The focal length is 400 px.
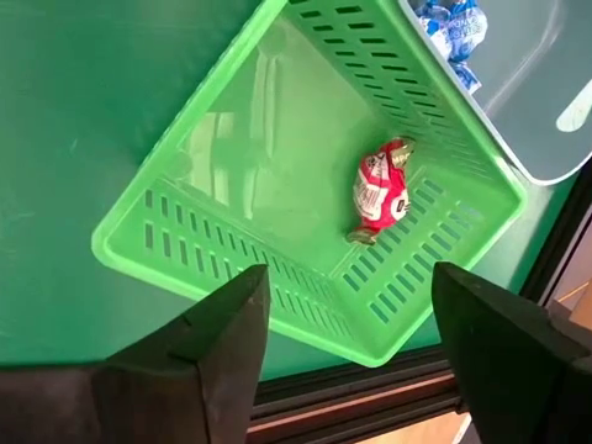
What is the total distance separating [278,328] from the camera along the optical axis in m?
0.16

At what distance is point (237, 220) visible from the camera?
19.1 cm

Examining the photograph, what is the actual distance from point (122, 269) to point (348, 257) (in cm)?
13.5

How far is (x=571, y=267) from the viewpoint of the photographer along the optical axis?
1.052 feet

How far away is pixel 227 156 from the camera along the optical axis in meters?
0.17

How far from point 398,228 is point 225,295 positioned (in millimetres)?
152

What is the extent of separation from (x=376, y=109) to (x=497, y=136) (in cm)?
5.9

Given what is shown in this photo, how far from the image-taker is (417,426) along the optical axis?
354 mm

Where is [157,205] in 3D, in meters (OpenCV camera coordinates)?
(-0.054, -0.006, 0.158)

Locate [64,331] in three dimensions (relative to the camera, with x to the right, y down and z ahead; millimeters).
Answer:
(-105, 50, 186)

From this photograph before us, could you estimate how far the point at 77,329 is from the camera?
0.19m

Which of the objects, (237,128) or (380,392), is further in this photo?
(380,392)

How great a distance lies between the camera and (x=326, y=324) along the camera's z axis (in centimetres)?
18.7

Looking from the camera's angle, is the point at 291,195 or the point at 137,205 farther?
the point at 291,195

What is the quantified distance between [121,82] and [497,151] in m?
0.15

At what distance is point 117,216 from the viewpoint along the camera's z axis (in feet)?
0.37

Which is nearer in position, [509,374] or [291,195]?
[509,374]

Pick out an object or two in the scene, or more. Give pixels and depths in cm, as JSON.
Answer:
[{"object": "green bin", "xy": [286, 211], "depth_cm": 20.0}]
